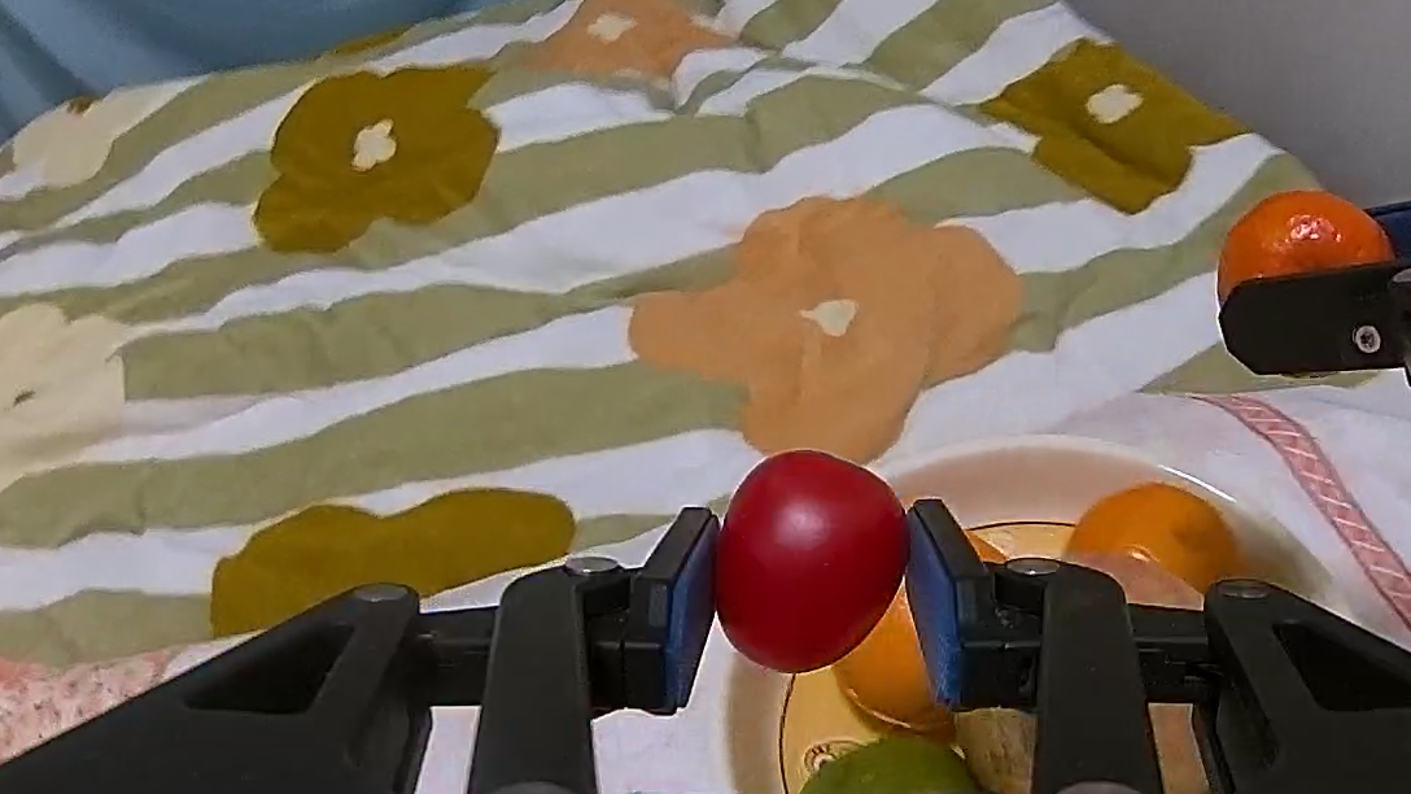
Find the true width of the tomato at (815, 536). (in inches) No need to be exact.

Just about 1 in.

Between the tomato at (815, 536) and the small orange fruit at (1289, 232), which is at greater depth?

The small orange fruit is further.

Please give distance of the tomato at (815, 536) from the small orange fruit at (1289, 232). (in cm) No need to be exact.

approx 11 cm

